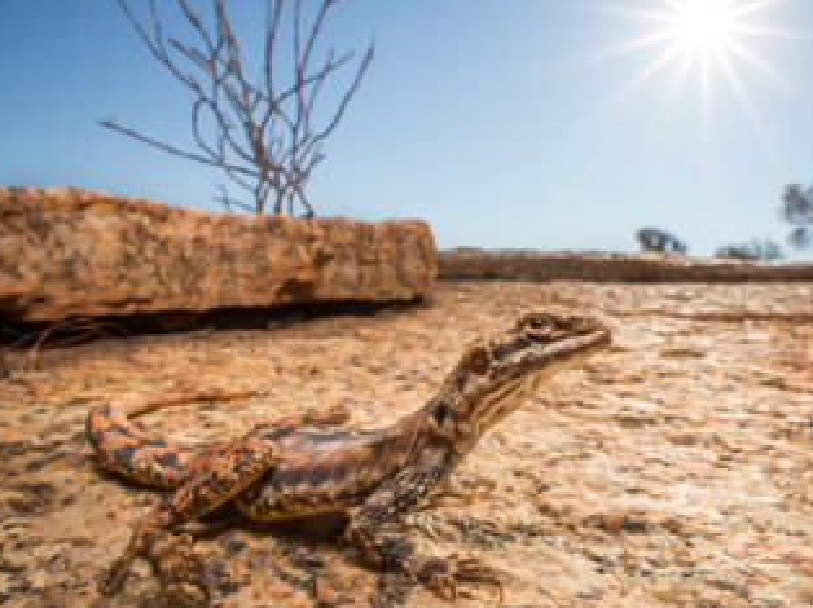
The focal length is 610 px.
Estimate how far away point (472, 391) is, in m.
0.11
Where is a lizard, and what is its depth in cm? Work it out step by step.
Pixel: (330, 464)
Opposite edges: (107, 573), (609, 345)
Apparent size = sqrt((609 - 107)^2 + (573 - 345)^2) = 551 px
Real size ≈ 10.0 cm
Distance = focal length * real size / apparent size = 610 * 10.0 / 551 = 11.1 cm
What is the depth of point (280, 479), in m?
0.10
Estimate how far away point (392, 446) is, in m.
0.11
